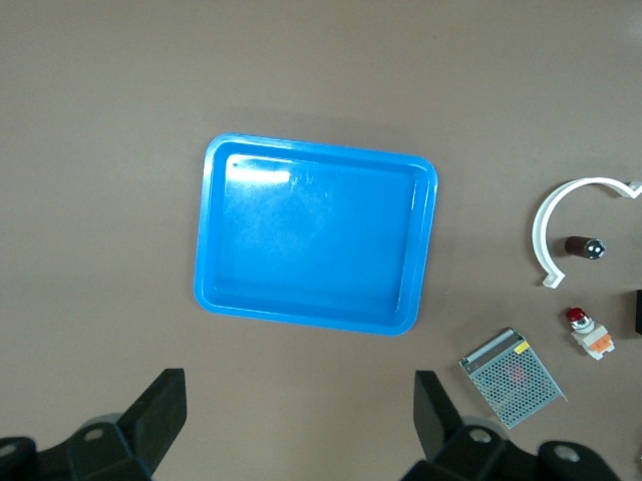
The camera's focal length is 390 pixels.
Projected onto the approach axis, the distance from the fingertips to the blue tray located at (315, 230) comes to 0.43 meters.
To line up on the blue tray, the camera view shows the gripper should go up.
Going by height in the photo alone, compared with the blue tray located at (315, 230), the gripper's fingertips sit lower.
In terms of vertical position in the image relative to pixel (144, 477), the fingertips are further up.
